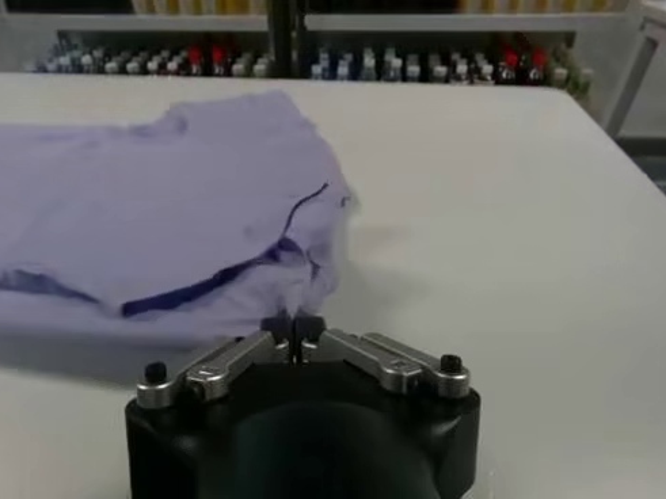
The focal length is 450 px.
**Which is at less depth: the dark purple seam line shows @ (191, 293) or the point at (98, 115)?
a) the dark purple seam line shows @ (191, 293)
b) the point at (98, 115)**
a

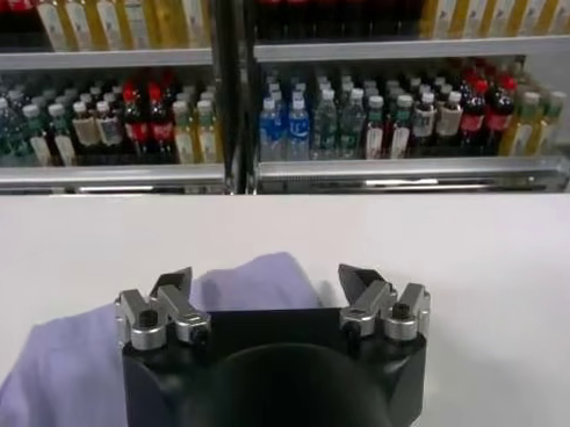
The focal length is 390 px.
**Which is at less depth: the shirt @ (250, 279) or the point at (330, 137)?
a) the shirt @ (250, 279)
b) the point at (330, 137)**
a

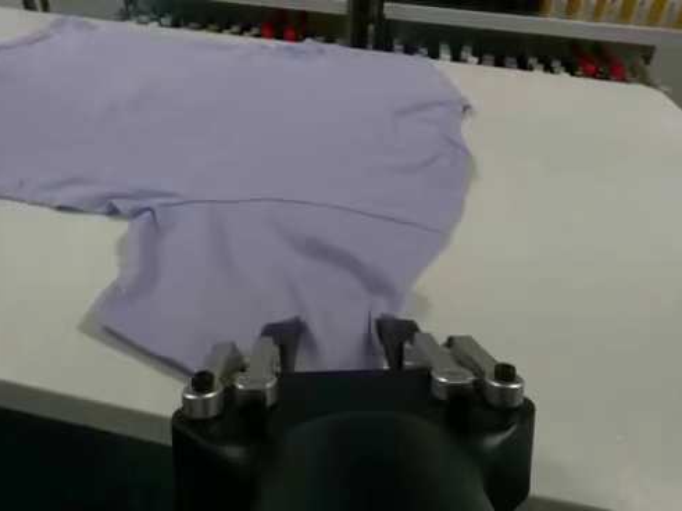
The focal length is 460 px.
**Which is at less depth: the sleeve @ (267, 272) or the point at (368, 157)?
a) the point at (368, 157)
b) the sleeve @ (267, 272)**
b

